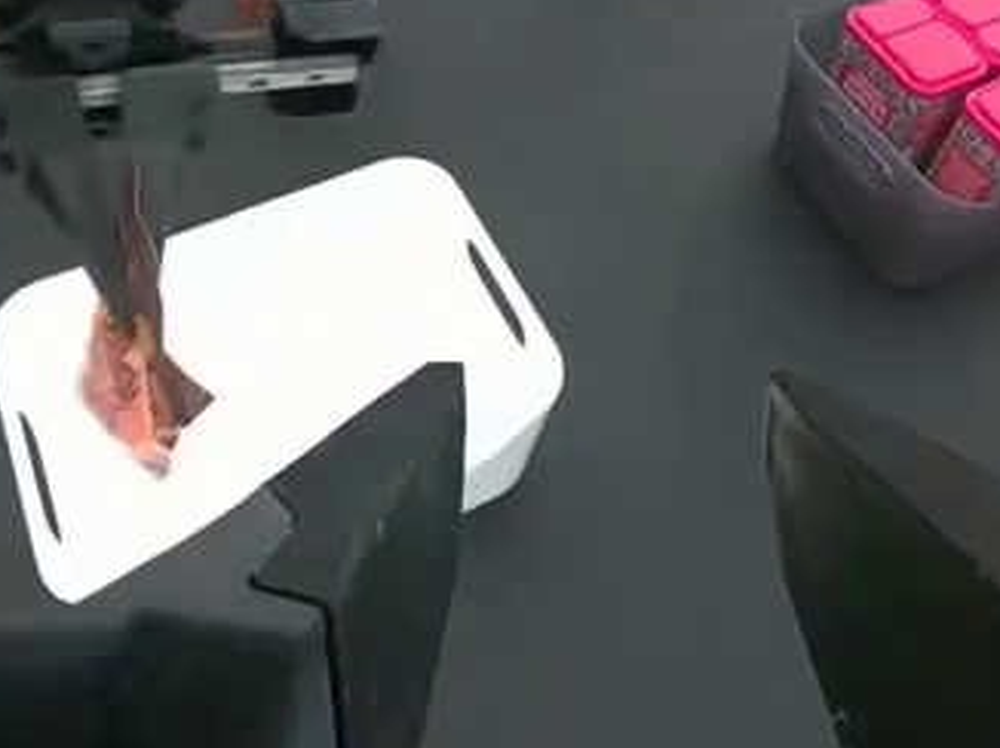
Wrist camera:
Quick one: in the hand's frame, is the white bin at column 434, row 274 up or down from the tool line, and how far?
Go 4.4 in down.

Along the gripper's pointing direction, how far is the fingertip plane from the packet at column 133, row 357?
It's 6.5 in.

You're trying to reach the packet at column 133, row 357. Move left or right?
From what I can see, left.

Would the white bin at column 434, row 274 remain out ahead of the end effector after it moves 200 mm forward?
yes

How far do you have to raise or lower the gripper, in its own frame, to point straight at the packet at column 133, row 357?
Go 3.2 in down.

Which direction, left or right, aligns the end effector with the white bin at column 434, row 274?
Left, that's it.

